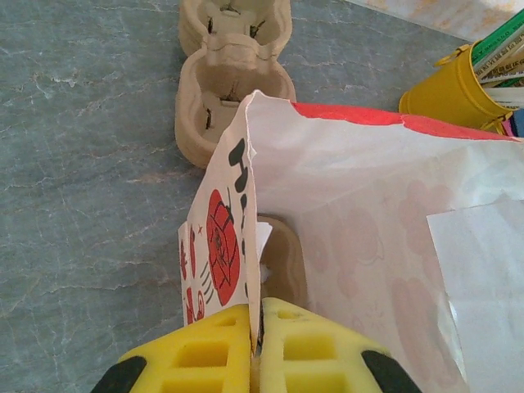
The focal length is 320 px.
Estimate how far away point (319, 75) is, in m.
0.435
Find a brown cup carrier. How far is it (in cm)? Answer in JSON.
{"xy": [233, 40], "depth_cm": 29.4}
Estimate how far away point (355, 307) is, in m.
0.226
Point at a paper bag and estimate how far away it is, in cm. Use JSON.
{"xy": [355, 178], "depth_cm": 18.6}
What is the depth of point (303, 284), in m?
0.281
